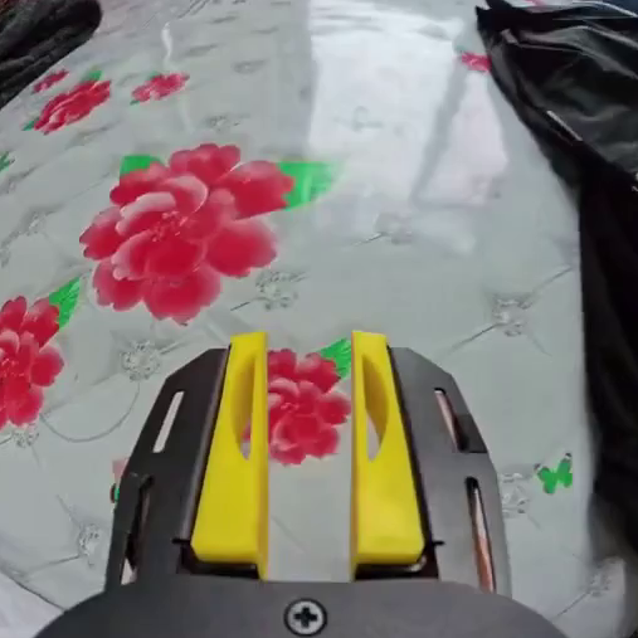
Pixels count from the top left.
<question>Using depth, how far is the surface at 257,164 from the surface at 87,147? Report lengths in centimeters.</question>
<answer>29.3 cm</answer>
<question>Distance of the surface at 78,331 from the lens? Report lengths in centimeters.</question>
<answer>32.1 cm</answer>
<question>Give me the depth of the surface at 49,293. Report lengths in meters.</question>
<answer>0.339 m</answer>
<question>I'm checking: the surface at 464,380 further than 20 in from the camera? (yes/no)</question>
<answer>No</answer>
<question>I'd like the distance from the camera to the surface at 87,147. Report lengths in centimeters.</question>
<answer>44.1 cm</answer>
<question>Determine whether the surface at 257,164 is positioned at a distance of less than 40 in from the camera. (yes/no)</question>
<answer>Yes</answer>
